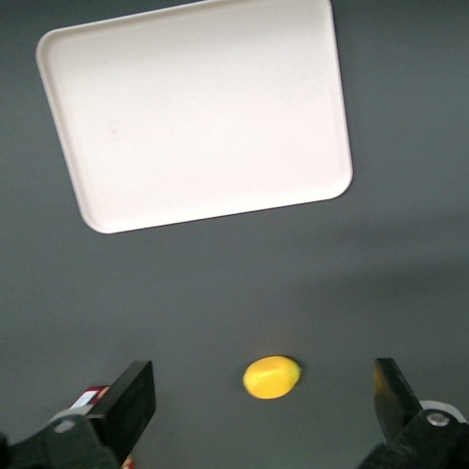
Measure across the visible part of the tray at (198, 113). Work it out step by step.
Physical span: about 38.6 cm
Edge pixels: (57, 132), (341, 88)
Span in pixels = sqrt((341 - 57)^2 + (132 - 88)^2) = 287 px
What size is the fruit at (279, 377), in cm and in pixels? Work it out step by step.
Physical span: about 8.6 cm
Edge pixels: (242, 377), (300, 377)
Span in pixels = 300 - 242 = 58 px
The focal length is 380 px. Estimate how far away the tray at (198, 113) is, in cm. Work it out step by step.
Depth = focal length * physical span / span in pixels = 380 * 38.6 / 287 = 51.1 cm
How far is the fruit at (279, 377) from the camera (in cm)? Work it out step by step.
Depth = focal length * physical span / span in pixels = 380 * 8.6 / 58 = 56.3 cm
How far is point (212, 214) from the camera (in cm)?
53.4
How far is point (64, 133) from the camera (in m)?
0.513
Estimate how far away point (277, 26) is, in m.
0.472
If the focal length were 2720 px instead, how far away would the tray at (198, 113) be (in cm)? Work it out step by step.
Depth = focal length * physical span / span in pixels = 2720 * 38.6 / 287 = 365.8 cm
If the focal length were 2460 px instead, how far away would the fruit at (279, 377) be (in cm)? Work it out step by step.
Depth = focal length * physical span / span in pixels = 2460 * 8.6 / 58 = 364.8 cm
